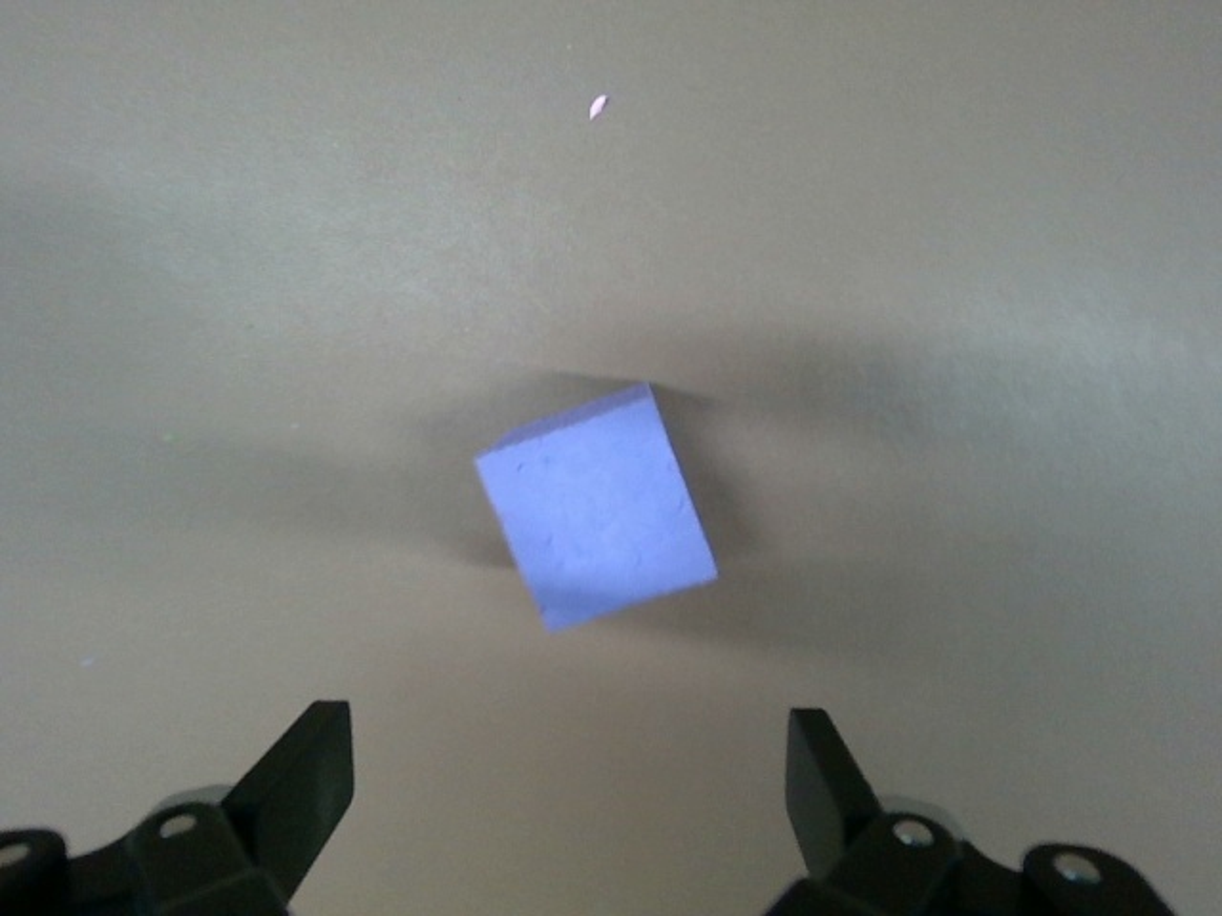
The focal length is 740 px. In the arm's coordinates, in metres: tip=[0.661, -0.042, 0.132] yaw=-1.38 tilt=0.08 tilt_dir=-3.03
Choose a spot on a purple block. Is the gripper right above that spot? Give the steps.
Purple block: pixel (587, 491)
Going straight down, the gripper lands at: (587, 616)
Gap right in the picture ~ 0.001 m
Gap up in the picture ~ 0.042 m
Picture right, in the arm's axes = (cos(yaw), sin(yaw)) = (cos(-1.38), sin(-1.38)) = (0.190, -0.982)
Picture up, in the arm's axes = (-sin(yaw), cos(yaw)) = (0.982, 0.190)
Move = gap right * picture right + gap up * picture up = 0.001 * (0.190, -0.982) + 0.042 * (0.982, 0.190) = (0.041, 0.007) m
Target = tip + move = (0.661, -0.042) + (0.041, 0.007) = (0.702, -0.035) m
Length of the move = sqrt(0.041**2 + 0.007**2) = 0.042 m
Lined up (within 0.02 m)? 0.042 >= 0.02, so no
